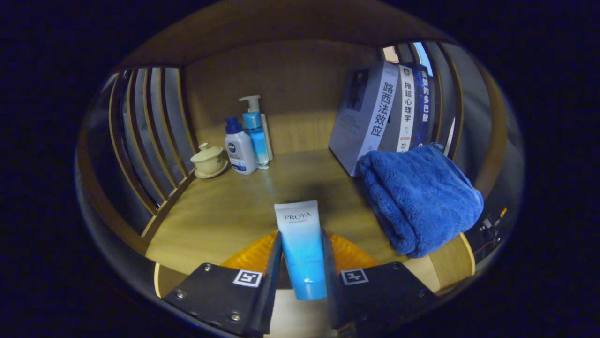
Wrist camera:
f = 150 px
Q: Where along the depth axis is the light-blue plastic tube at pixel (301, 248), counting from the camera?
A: The range from the camera to the light-blue plastic tube at pixel (301, 248) is 121 mm.
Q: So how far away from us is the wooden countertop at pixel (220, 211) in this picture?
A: The wooden countertop at pixel (220, 211) has a depth from the camera of 218 mm.
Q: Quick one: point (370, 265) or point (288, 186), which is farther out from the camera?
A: From the camera's viewpoint, the farther of point (288, 186) and point (370, 265) is point (288, 186).
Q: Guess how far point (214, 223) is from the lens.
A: From where the picture was taken, point (214, 223) is about 195 mm away.
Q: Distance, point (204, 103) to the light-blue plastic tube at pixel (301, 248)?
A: Straight-line distance, point (204, 103) to the light-blue plastic tube at pixel (301, 248): 410 mm.
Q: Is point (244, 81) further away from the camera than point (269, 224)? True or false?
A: True
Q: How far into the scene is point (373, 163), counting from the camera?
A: In this image, the depth of point (373, 163) is roughly 195 mm.
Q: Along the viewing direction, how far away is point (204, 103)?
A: Looking through the camera, point (204, 103) is about 287 mm away.
